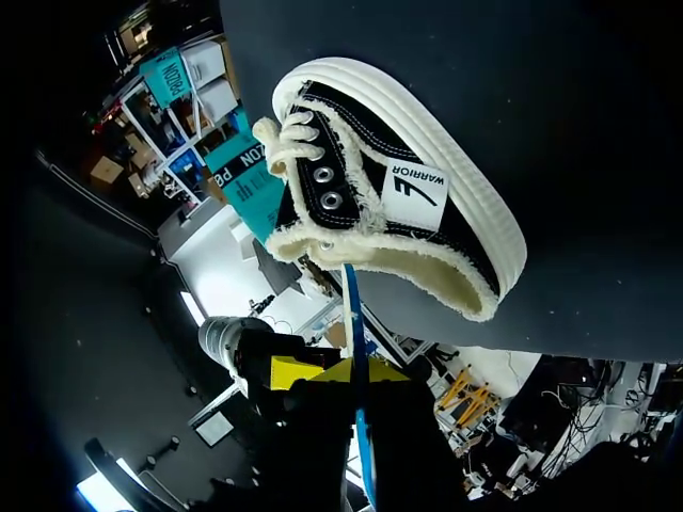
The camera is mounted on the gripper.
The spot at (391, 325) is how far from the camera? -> About 64.6 cm.
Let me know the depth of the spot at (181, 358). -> Its depth is about 241.0 cm.
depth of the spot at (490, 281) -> About 11.5 cm from the camera.
